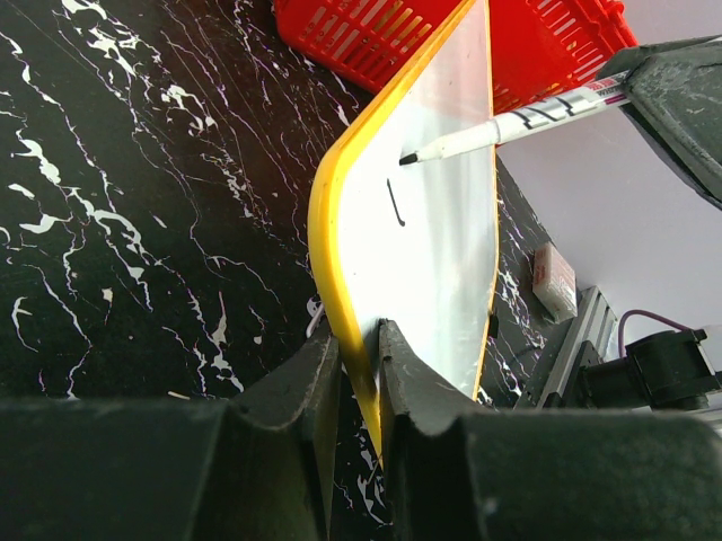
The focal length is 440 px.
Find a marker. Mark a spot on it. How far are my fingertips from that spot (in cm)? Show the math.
Where the fingertips would meet: at (356, 331), depth ≈ 14.9 cm
Marker: at (602, 95), depth ≈ 14.7 cm
Forward = object depth - fingertip depth = 14.7 - 14.9 = -0.2 cm
Right of the fingertips ≈ 8.3 cm
Down from the fingertips ≈ -8.0 cm
Distance = √(forward² + right² + down²) = √((-0.2)² + 8.3² + (-8.0)²) = 11.5 cm
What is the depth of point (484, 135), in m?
0.15
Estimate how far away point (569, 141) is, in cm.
74.0
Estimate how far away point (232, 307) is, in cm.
27.9
